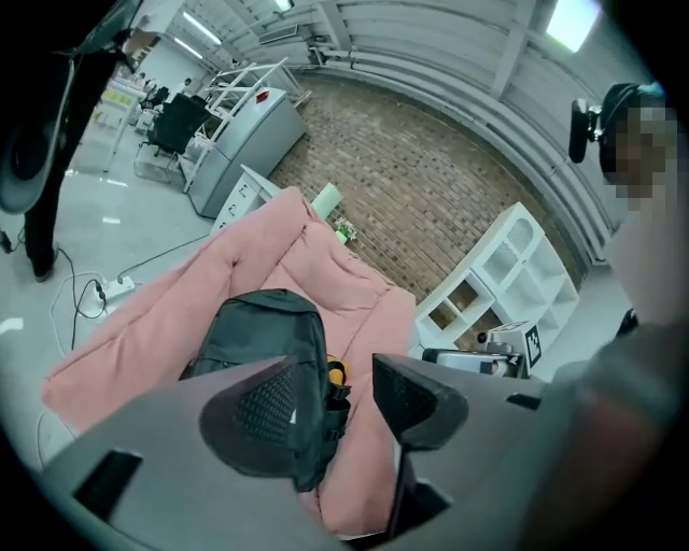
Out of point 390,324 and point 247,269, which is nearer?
point 247,269

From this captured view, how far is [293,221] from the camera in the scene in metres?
0.466

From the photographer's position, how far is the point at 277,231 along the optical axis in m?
0.422

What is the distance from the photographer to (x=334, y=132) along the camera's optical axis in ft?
4.724

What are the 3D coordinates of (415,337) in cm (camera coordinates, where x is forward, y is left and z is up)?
(72.4, -35.4, -30.2)

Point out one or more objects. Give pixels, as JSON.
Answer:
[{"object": "backpack", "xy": [269, 355]}]

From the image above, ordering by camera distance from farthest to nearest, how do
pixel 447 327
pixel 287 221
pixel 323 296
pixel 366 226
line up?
pixel 366 226, pixel 447 327, pixel 323 296, pixel 287 221

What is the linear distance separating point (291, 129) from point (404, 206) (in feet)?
4.733

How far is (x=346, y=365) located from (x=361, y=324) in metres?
0.147

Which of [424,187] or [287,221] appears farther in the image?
[424,187]

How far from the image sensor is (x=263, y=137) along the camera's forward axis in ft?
3.959

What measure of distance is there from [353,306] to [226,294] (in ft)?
1.229

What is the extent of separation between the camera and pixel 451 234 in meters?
1.179

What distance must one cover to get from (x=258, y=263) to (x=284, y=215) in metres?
0.155

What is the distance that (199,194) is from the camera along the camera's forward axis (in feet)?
4.275

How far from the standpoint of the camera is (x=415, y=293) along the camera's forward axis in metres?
1.291

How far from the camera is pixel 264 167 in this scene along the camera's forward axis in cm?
150.4

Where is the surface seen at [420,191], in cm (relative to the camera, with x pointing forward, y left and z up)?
(123.6, -67.7, 73.6)
